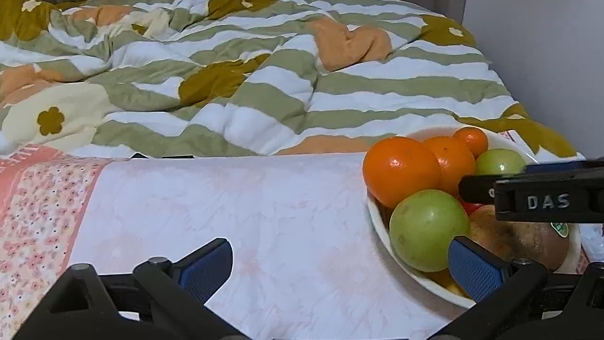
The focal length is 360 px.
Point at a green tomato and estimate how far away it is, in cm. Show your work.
Position in the image: (427, 219)
Endpoints: (404, 261), (449, 195)
Apparent span = sqrt((449 - 404)^2 + (261 - 195)^2) = 80 px
Real span: about 5.2 cm
Distance = focal length * real span / apparent span = 360 * 5.2 / 80 = 23.4 cm
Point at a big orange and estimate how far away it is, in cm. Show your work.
Position in the image: (398, 167)
Endpoints: (366, 183), (433, 152)
Apparent span = sqrt((433 - 366)^2 + (183 - 152)^2) = 74 px
Real span: about 5.7 cm
Distance = focal length * real span / apparent span = 360 * 5.7 / 74 = 27.7 cm
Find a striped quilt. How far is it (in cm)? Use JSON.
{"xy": [191, 68], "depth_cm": 73.4}
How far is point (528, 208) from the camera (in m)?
0.161
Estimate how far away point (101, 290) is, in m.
0.075
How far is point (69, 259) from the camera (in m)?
0.229
